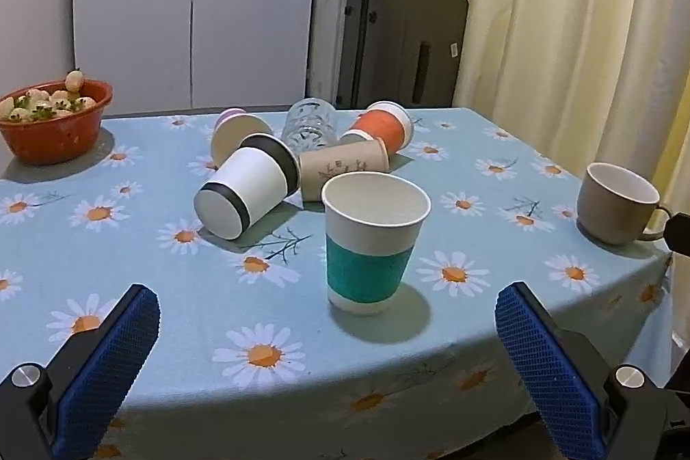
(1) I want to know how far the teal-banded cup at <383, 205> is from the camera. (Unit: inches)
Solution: It's 12.5 inches away.
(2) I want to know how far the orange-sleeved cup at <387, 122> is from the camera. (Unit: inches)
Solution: It's 20.7 inches away.
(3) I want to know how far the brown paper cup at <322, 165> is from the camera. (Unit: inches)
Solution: It's 16.7 inches away.
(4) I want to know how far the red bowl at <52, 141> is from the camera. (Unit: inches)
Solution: It's 17.0 inches away.
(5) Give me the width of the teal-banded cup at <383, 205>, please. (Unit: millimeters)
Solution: Close to 61 millimeters.
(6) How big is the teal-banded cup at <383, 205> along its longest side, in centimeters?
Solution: Estimated 10.8 centimeters.
